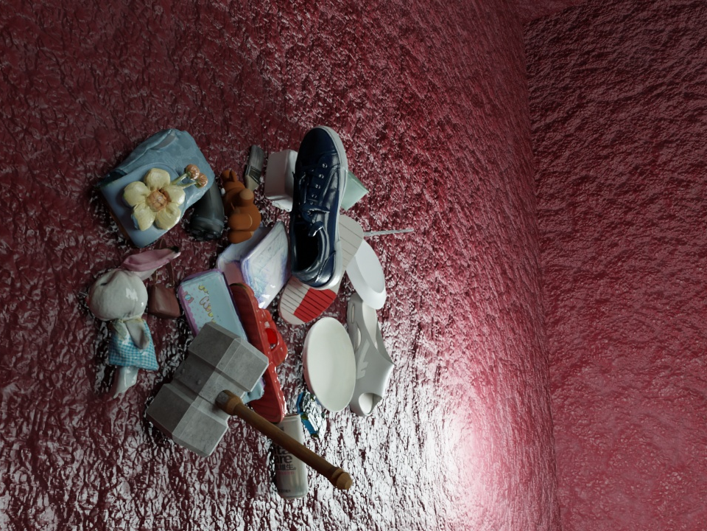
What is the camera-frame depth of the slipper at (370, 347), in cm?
143.0
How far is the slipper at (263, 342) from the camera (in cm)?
109.2
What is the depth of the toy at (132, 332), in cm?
88.9
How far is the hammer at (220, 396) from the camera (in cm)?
85.8
